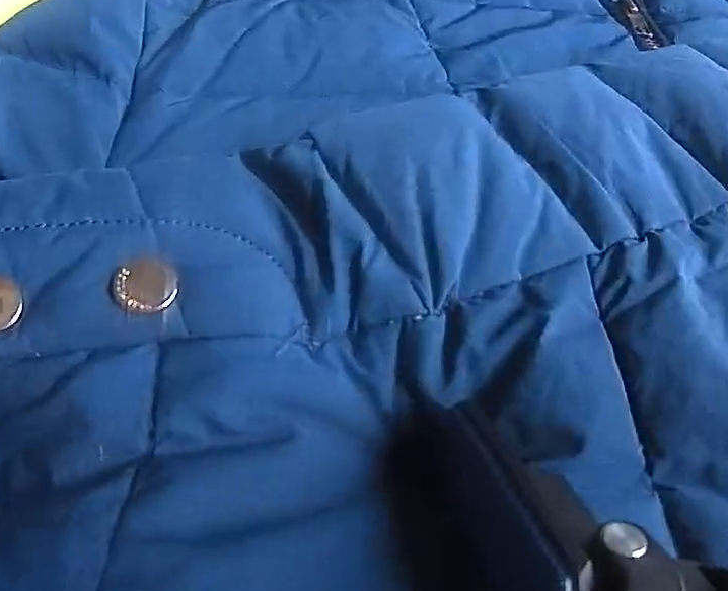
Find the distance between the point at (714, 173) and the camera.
about 15.1 centimeters
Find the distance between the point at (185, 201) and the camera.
about 12.8 centimeters
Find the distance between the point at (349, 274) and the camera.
about 12.7 centimeters
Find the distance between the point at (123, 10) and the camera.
about 19.7 centimeters
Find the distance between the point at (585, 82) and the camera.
about 16.5 centimeters
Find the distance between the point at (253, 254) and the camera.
about 12.5 centimeters
